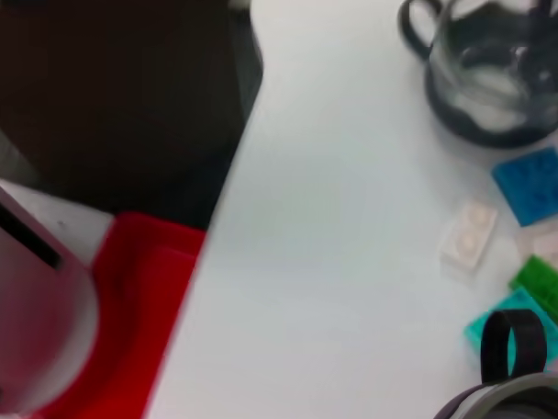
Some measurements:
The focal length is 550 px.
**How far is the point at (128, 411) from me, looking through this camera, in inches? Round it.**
28 inches

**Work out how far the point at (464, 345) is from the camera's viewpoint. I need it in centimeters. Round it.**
25 centimeters

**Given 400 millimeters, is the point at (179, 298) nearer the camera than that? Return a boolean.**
False

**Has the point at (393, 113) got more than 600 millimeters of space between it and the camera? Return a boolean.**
False

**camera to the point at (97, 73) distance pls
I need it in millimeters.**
762 millimeters

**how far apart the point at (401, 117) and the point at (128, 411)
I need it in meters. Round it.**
0.57 meters

